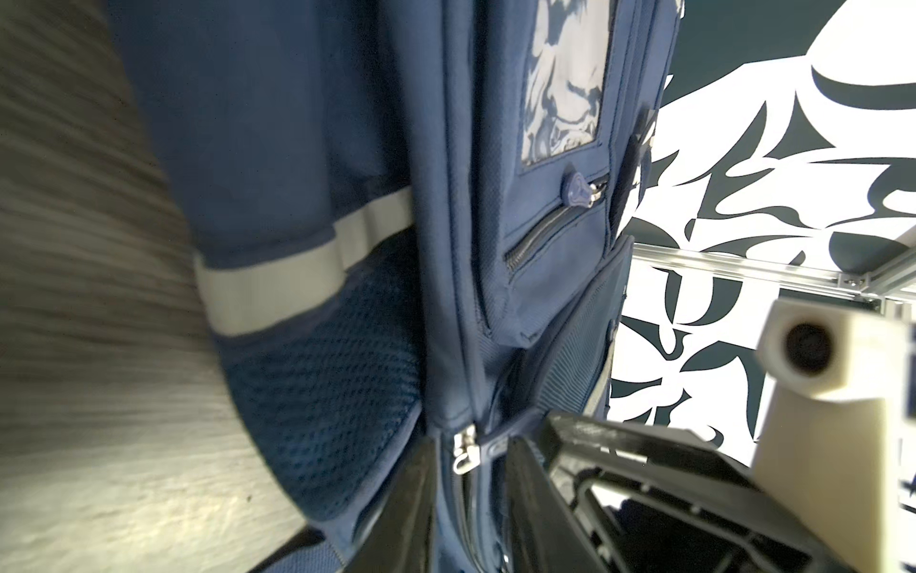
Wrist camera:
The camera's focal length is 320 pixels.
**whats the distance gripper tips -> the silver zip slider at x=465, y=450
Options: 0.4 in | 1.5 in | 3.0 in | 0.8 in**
0.8 in

